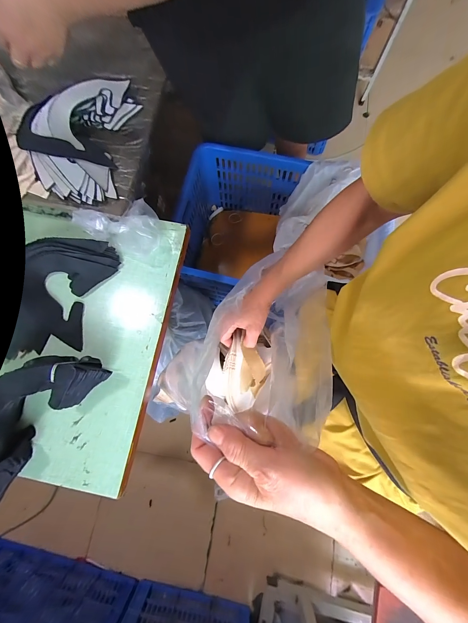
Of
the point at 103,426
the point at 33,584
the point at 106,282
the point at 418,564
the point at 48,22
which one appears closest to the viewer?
the point at 418,564

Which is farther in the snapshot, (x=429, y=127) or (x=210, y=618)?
(x=210, y=618)

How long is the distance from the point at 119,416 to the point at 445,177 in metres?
0.54

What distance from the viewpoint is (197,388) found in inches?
9.25

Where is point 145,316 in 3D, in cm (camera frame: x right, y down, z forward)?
(-17.5, 0.9, 49.4)

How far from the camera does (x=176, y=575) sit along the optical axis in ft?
3.33

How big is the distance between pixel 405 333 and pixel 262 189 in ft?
2.66

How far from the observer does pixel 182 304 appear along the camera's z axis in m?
0.73

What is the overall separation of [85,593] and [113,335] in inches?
43.87

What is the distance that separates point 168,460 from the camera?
1.10m

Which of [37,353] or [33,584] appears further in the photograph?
[33,584]

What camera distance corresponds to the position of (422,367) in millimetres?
173

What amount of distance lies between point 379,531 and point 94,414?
45.4 cm

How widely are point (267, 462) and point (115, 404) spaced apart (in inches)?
14.84

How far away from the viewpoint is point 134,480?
107.3cm

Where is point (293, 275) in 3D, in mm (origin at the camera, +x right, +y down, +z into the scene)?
(95, -57, 397)

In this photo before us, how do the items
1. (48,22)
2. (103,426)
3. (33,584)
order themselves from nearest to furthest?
(48,22), (103,426), (33,584)

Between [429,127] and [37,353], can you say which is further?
[37,353]

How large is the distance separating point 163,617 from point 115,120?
153.8cm

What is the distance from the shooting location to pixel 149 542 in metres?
1.03

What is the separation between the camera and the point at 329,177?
2.364 ft

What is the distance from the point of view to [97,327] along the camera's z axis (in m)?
0.49

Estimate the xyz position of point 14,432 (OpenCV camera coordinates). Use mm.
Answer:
(-378, 209, 434)
